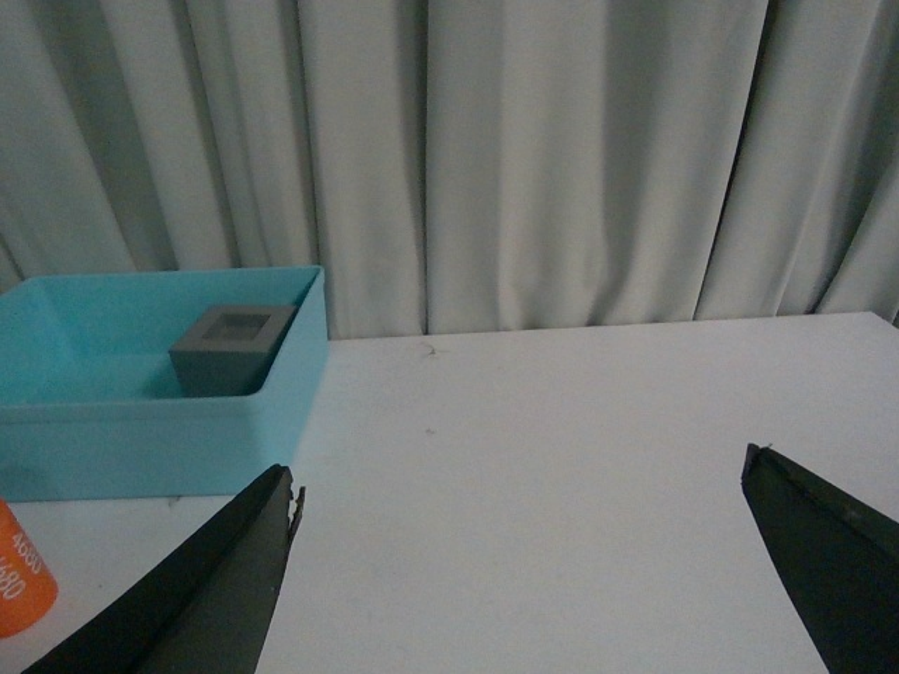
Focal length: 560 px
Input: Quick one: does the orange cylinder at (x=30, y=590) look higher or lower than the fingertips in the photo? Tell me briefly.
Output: The orange cylinder at (x=30, y=590) is lower in the photo.
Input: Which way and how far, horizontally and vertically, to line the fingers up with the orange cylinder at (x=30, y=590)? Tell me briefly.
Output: About 273 millimetres to the left and 240 millimetres down.
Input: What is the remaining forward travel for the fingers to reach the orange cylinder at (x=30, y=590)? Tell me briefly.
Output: About 148 millimetres, forward only.
